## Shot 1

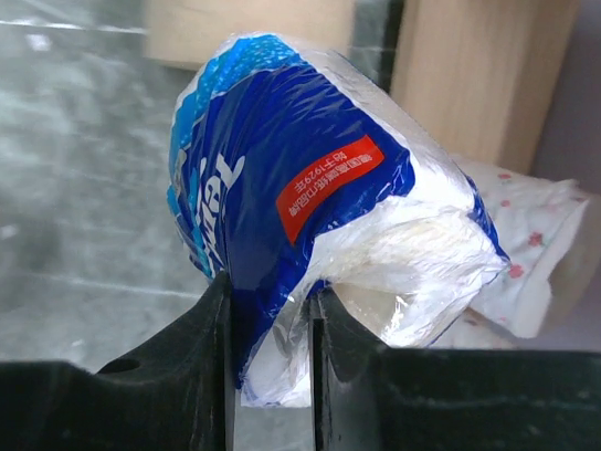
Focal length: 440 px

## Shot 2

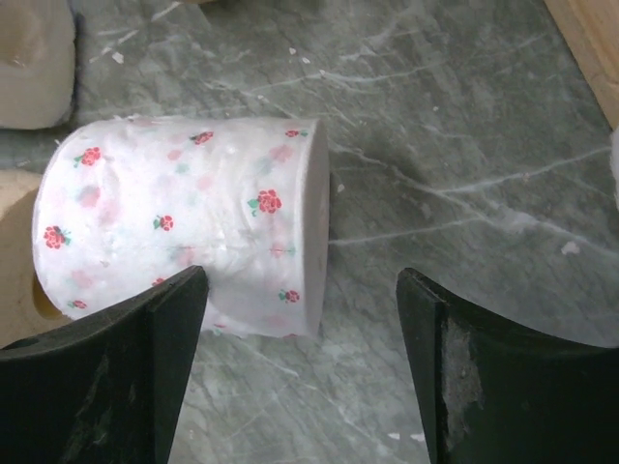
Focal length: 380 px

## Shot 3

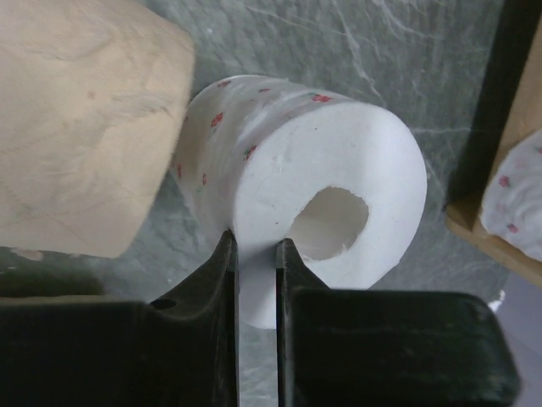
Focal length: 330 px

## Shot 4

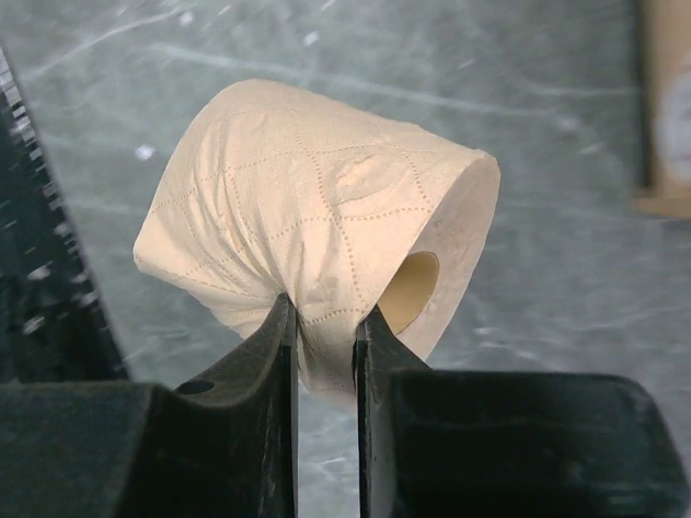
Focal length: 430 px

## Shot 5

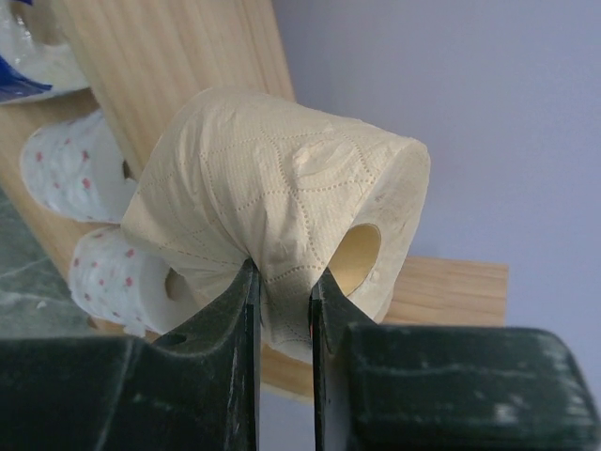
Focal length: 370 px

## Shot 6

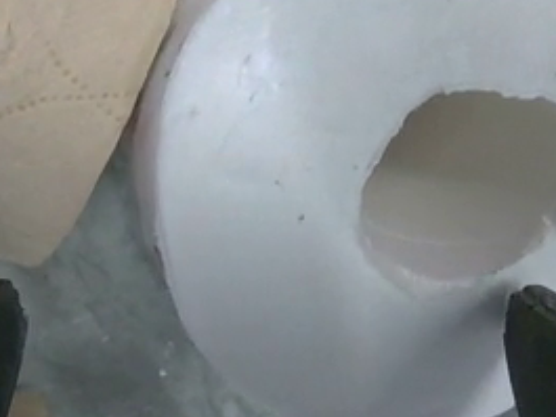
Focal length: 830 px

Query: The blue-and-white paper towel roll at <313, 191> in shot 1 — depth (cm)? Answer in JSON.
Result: {"result_cm": 11}
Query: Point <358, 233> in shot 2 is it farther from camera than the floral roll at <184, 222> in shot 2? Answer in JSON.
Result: {"result": true}
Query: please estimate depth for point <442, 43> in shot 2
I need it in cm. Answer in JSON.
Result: {"result_cm": 23}
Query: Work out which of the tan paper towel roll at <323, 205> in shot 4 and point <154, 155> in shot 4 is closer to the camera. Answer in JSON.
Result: {"result": "tan paper towel roll at <323, 205> in shot 4"}
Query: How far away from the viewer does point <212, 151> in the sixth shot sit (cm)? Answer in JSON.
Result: {"result_cm": 12}
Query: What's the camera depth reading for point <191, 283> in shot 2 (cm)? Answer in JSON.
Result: {"result_cm": 13}
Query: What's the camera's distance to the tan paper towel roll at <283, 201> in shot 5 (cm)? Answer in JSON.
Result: {"result_cm": 12}
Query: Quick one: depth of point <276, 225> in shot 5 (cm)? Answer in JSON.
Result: {"result_cm": 12}
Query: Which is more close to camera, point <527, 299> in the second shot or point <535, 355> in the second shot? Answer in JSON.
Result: {"result": "point <535, 355> in the second shot"}
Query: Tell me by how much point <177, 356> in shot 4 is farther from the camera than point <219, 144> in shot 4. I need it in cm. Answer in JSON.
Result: {"result_cm": 23}
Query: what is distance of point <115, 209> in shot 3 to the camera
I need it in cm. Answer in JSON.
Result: {"result_cm": 12}
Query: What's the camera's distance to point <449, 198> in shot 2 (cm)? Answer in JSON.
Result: {"result_cm": 23}
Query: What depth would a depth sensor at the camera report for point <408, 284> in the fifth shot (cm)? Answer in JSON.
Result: {"result_cm": 39}
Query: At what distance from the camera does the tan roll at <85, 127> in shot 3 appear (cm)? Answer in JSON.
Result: {"result_cm": 10}
